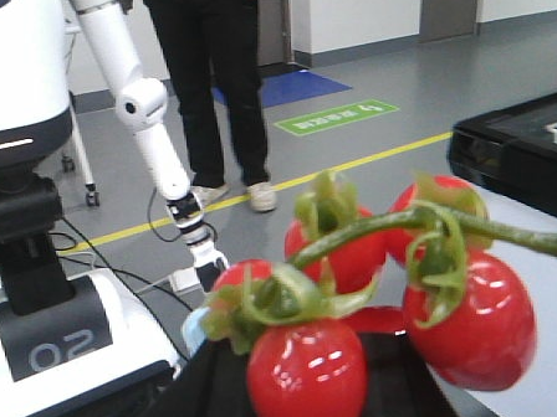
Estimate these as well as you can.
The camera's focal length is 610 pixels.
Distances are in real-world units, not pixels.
Quick check: how far is the spot at <193, 233> from the spot at <133, 125>?
Answer:
0.29 metres
What's the z-distance of the spot at <146, 359> from the camera?
Answer:
1.39 metres
From this vantage point, how far off is the spot at <291, 247>?
Answer:
0.10 metres
